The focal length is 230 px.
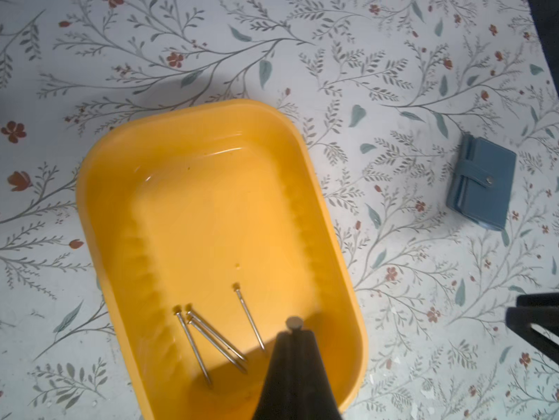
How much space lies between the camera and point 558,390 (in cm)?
30.9

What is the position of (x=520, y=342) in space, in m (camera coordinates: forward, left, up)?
(0.304, -0.332, -0.170)

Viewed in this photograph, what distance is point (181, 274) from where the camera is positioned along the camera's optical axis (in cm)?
22.5

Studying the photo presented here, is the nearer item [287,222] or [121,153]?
[121,153]

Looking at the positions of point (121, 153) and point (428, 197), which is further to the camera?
point (428, 197)

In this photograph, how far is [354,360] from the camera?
194mm

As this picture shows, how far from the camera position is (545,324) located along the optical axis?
0.164 meters

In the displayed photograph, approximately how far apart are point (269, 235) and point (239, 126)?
0.104 meters

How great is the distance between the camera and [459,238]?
11.76 inches

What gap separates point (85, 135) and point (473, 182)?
1.424ft

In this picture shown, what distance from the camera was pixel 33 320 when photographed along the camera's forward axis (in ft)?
0.661

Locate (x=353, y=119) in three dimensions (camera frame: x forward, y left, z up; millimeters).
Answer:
(282, -91, 102)

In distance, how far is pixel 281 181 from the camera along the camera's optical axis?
0.817 feet

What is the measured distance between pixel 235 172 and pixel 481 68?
39.4cm

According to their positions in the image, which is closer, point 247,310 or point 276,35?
point 247,310

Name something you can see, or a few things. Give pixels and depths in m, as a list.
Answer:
- storage box (211,218): 0.235 m

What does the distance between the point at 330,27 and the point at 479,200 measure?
0.278 meters

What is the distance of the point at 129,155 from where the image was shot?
0.630ft
